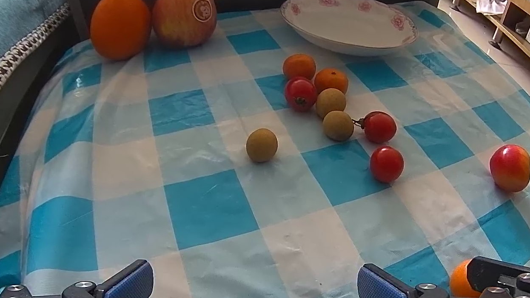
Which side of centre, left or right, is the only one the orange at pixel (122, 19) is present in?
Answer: Left
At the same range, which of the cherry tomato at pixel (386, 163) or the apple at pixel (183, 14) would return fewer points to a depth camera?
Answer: The cherry tomato
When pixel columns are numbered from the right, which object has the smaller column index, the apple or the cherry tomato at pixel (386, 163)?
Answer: The cherry tomato
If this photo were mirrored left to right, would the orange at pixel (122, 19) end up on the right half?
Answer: Yes
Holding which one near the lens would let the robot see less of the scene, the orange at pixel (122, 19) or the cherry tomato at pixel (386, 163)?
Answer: The orange
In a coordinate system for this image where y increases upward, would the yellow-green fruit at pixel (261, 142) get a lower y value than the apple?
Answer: Yes
